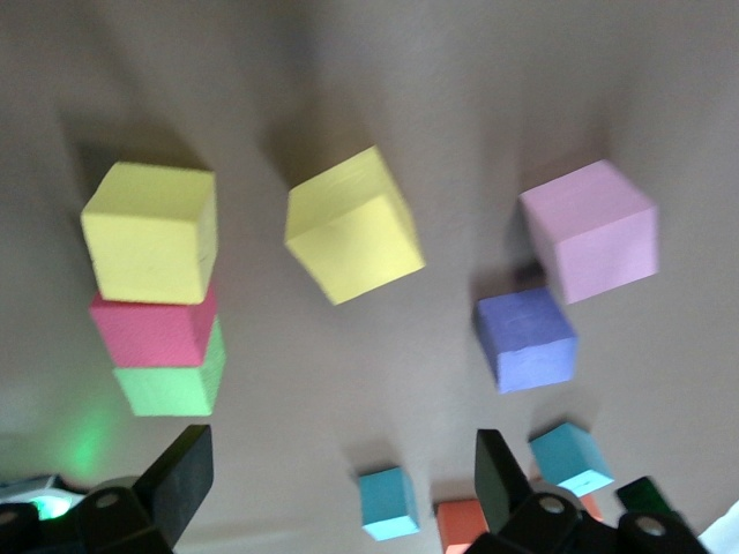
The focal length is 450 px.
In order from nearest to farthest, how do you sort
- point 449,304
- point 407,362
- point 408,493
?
point 449,304 < point 407,362 < point 408,493

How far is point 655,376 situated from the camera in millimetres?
495

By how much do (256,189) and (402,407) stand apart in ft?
0.95

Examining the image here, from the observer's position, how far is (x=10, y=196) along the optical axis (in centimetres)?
27.9

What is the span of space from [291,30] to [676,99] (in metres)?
0.24

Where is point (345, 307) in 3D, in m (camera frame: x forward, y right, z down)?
(0.373, -0.023, 0.021)

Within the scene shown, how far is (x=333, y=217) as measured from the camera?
24.8 cm

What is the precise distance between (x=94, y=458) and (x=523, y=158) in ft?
1.71

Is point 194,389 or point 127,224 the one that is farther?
point 194,389

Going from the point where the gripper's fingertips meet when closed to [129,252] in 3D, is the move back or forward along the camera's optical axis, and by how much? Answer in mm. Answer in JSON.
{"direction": "forward", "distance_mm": 85}

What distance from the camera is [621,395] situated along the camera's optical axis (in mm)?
513

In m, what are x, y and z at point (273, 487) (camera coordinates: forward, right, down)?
(0.570, -0.128, 0.263)

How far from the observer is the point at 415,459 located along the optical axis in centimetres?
55.9

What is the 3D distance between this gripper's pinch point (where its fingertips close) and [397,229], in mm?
131

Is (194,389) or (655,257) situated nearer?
(655,257)

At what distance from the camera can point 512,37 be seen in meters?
0.25

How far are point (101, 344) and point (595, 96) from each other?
0.41m

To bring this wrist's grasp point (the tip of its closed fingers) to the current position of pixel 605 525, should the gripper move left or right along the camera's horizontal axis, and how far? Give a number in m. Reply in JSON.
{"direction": "right", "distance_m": 0.065}

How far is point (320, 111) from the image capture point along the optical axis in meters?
0.27

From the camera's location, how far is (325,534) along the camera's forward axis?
0.69 metres

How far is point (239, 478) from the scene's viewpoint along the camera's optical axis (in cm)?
54.5

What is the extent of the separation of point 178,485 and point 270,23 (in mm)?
221

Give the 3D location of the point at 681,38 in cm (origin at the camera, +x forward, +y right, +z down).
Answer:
(25.9, 18.0, -14.2)

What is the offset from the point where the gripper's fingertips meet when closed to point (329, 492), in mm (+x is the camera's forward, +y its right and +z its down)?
(430, -48, 218)

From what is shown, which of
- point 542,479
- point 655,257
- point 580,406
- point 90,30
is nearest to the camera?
point 90,30

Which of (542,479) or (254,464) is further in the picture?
(542,479)

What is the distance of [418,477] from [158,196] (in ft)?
1.62
